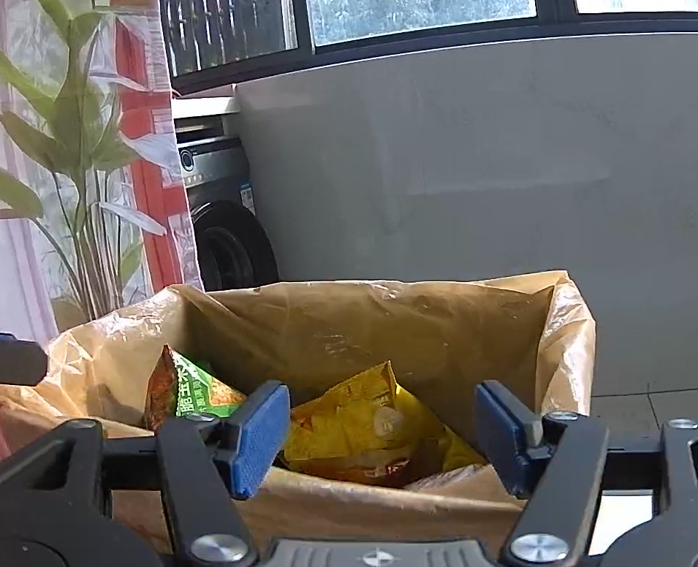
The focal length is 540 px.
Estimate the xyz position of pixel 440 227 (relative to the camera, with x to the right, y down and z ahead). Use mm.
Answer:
(238, -145, 1406)

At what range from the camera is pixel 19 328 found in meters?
0.587

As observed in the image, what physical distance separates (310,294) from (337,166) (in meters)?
1.110

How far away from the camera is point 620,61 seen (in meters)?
1.126

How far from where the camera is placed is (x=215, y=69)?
157.9cm

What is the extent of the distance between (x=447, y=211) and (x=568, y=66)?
48.6cm

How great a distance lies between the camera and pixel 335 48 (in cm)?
146.8

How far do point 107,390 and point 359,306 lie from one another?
17.8 cm

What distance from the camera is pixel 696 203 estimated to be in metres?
1.166

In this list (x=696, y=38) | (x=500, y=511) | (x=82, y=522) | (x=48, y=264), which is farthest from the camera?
(x=696, y=38)

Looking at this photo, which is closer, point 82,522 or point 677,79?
point 82,522

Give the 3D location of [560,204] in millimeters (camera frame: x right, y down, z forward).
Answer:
(528, -195, 1288)

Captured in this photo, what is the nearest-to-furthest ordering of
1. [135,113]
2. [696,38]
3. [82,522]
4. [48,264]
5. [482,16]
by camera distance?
[82,522]
[48,264]
[135,113]
[696,38]
[482,16]

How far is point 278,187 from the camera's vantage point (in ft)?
4.966

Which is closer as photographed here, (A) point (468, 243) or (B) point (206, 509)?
(B) point (206, 509)

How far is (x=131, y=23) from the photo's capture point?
713 mm

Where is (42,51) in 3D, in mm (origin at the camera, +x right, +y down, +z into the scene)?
(-405, -295, 584)

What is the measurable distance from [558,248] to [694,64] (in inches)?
23.69

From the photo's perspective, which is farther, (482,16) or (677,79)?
(482,16)

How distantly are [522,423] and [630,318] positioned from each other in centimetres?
141.2

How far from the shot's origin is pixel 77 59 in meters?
0.638

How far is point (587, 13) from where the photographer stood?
4.069 ft

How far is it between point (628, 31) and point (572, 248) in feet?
1.999
